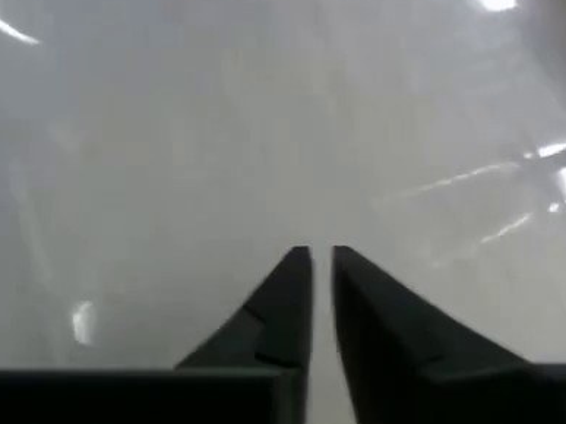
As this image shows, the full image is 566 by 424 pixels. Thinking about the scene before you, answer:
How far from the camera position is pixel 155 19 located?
163 millimetres

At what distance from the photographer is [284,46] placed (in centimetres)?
17.4

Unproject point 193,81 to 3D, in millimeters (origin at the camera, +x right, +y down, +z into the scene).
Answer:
(-30, -45, 161)

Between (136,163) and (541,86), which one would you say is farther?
(541,86)

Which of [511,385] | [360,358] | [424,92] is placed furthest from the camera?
[424,92]

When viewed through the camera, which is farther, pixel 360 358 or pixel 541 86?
pixel 541 86

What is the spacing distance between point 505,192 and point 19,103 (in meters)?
0.173

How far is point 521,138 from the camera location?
0.635ft

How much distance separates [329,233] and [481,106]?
0.294 ft

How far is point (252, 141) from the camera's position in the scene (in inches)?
6.31

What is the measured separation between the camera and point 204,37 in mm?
166

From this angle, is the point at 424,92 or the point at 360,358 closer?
the point at 360,358

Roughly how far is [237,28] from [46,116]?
0.072 m

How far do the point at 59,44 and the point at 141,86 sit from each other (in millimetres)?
29

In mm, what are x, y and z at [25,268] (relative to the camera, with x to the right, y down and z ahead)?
(-71, 15, 132)

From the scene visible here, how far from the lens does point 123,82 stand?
0.154m

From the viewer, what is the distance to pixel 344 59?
18.0 cm

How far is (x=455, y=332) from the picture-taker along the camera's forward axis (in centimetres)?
6.7

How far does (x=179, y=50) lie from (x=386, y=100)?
0.079m

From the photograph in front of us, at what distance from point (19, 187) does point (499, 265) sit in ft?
0.531

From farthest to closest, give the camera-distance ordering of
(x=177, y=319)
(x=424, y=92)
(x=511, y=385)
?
(x=424, y=92) → (x=177, y=319) → (x=511, y=385)

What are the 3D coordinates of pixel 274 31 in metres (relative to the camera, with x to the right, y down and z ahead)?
(-0.003, -0.067, 0.175)

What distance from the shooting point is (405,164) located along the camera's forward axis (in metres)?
0.175
